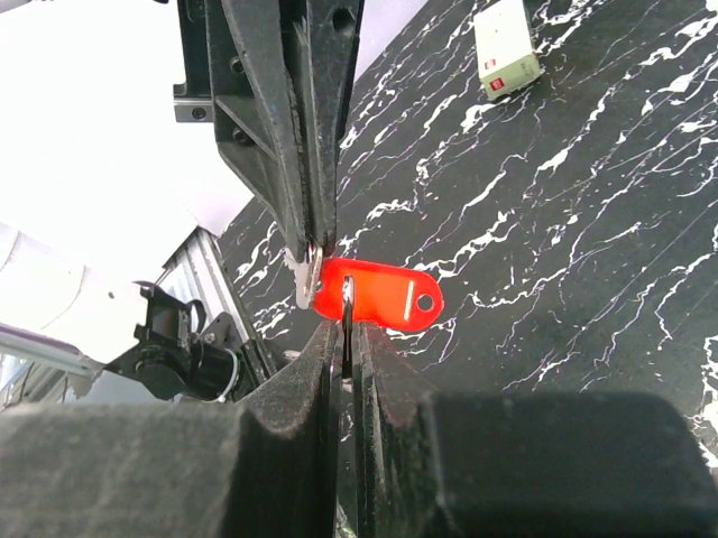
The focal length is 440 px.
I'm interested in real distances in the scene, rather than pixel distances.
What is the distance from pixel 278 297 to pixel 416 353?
217 millimetres

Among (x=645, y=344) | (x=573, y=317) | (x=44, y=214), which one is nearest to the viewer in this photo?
(x=645, y=344)

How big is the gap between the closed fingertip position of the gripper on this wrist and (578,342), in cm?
23.6

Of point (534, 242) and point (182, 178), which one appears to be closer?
point (534, 242)

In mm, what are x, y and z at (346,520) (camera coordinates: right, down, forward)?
(-11, 200, 354)

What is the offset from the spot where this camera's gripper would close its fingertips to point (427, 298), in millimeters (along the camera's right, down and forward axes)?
(33, -8, 10)

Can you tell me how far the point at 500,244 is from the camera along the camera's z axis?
0.39 metres

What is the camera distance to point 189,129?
649mm

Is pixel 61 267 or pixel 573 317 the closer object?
pixel 573 317

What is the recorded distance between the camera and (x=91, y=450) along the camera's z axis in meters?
0.03

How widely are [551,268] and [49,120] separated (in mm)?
629

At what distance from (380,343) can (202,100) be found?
138mm

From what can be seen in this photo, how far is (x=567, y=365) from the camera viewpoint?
0.31 meters

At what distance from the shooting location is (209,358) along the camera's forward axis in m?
0.47

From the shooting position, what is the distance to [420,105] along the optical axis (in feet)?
1.81

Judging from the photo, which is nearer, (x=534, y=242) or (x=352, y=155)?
(x=534, y=242)

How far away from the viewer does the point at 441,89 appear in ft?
1.78

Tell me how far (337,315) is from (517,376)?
22.2 centimetres

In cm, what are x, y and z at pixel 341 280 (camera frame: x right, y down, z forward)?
(-0.6, 0.3, 15.5)

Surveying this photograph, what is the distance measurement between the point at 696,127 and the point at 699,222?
86 mm

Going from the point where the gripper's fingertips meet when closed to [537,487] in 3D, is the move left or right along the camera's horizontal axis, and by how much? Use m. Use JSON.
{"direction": "right", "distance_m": 0.020}

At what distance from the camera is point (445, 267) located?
41.4 centimetres

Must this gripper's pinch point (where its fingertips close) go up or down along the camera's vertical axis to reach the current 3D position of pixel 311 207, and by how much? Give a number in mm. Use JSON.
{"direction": "up", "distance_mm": 39}

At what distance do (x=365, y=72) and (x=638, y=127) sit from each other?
42.2 centimetres

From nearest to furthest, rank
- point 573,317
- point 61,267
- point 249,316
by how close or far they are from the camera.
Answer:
point 573,317
point 61,267
point 249,316

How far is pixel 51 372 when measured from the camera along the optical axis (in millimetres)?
819

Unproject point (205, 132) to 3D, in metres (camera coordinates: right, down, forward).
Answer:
(-0.232, -0.212, 0.662)
